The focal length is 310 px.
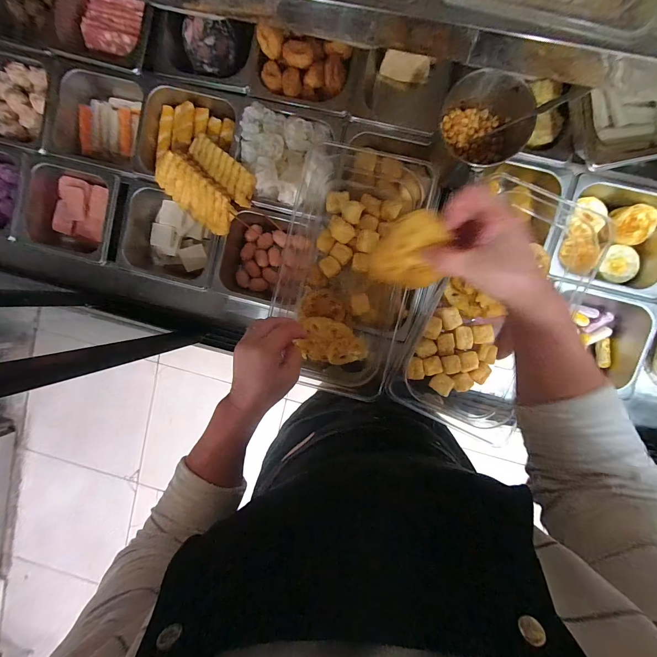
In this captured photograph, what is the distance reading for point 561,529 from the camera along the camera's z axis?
10.40 inches

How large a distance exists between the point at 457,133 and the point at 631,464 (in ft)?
1.443

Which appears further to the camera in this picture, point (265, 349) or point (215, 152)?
point (215, 152)

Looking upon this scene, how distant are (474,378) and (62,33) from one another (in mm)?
891

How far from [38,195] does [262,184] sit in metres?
0.420

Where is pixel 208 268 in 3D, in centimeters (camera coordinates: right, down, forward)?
(-20.6, -10.3, 53.0)

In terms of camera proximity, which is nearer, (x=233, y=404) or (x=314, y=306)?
(x=233, y=404)

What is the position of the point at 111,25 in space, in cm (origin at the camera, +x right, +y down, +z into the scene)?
(-37.0, -51.6, 52.5)

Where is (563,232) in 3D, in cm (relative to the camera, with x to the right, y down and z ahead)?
(35.9, -14.7, 47.0)

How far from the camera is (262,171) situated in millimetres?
477

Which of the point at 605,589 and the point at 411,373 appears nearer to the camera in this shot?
the point at 605,589

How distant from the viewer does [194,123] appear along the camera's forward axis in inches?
20.74

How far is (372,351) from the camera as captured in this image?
50.6cm

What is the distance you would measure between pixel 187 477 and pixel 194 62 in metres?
0.647

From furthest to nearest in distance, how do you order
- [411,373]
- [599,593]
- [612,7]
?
[411,373], [612,7], [599,593]

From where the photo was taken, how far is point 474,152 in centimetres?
46.6

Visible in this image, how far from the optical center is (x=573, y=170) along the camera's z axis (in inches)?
18.42

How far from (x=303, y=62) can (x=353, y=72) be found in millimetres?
78

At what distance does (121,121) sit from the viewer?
54.5 cm

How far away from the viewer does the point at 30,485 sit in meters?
1.504

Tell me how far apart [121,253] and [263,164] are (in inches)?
11.51

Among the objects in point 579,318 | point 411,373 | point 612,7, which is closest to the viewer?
point 612,7

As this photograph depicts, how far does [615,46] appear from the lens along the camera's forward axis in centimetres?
24.1
